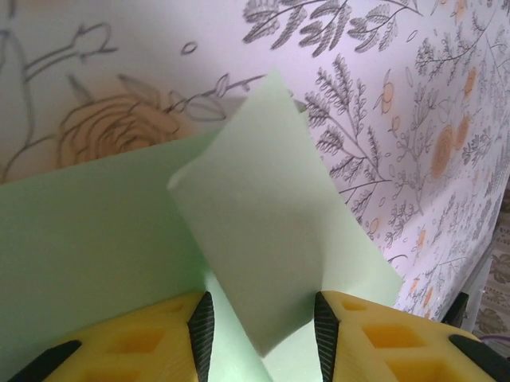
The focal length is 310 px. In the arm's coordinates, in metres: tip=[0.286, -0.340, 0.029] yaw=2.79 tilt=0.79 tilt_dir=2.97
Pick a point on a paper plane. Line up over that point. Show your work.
Paper plane: pixel (263, 231)
Spot straight below the gripper: (249, 295)
Error right in the picture: about 0.007 m
Error up in the picture: about 0.021 m
Picture right, in the arm's axes = (cos(yaw), sin(yaw)) = (cos(2.79), sin(2.79)) = (-0.939, 0.344)
Picture up, in the arm's axes = (-sin(yaw), cos(yaw)) = (-0.344, -0.939)
Move = error right * picture right + error up * picture up = 0.007 * (-0.939, 0.344) + 0.021 * (-0.344, -0.939) = (-0.014, -0.017) m
Target = tip + move = (0.286, -0.340) + (-0.014, -0.017) = (0.272, -0.357) m
Distance to move = sqrt((-0.014)^2 + (-0.017)^2) = 0.022 m
Lined up to begin with (within 0.02 m)? 0.022 >= 0.02, so no
